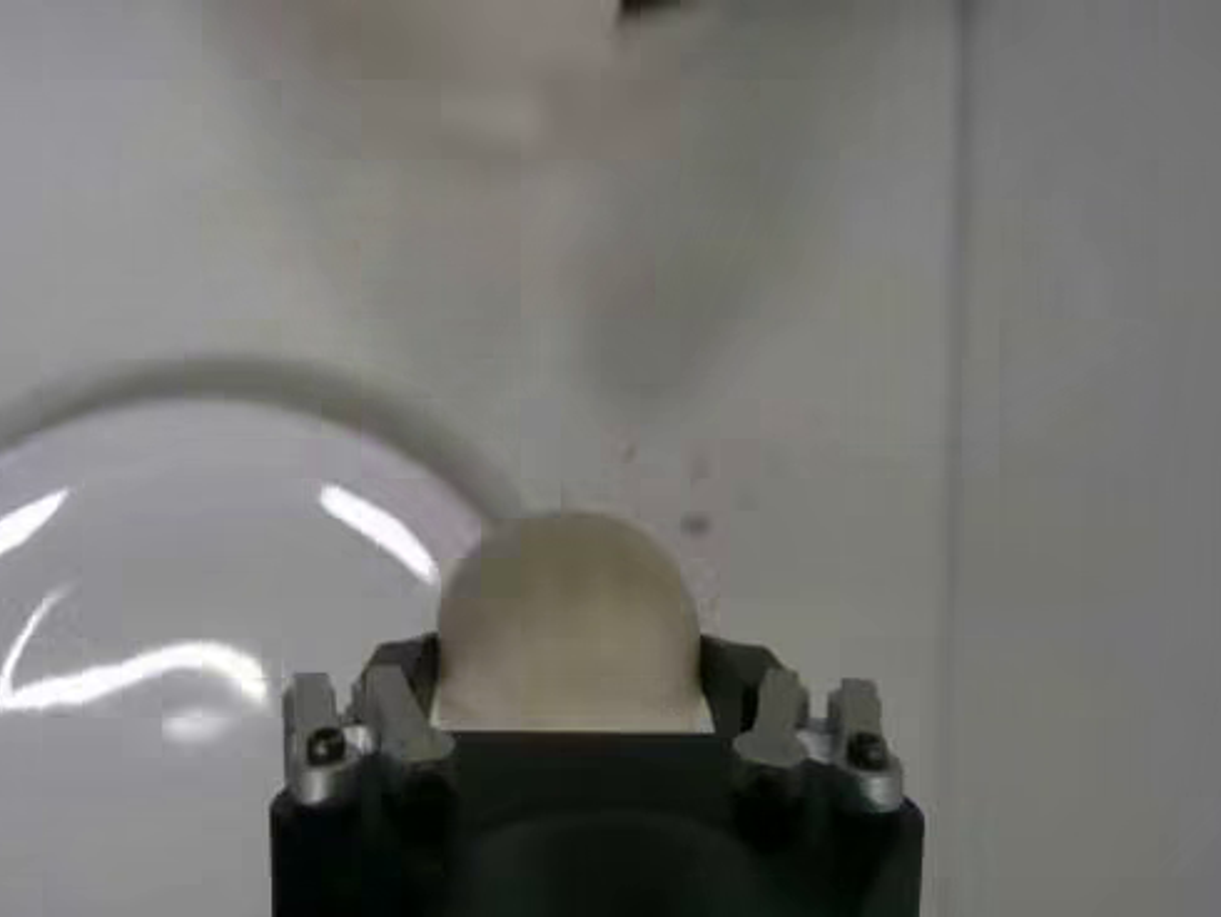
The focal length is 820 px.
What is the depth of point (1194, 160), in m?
0.334
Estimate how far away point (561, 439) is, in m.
0.403
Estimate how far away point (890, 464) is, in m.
0.436
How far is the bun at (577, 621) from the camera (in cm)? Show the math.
Actual size: about 7.3 cm
Edges: (439, 621), (698, 621)
Size in pixels = 698 - 439 = 259 px
Depth = focal length * actual size / size in pixels = 820 * 7.3 / 259 = 23.1 cm
